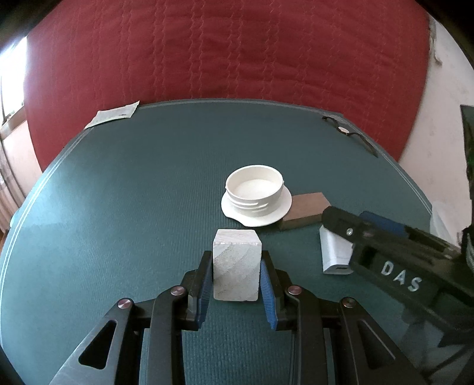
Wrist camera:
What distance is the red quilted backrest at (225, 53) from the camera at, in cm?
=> about 34.6 cm
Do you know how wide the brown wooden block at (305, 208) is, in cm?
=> about 3.1 cm
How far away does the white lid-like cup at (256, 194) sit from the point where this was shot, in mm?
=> about 152 mm
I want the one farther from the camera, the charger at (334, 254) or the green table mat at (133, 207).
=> the green table mat
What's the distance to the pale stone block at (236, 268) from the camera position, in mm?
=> about 108 mm
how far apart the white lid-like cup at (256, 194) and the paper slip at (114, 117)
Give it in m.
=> about 0.419 m
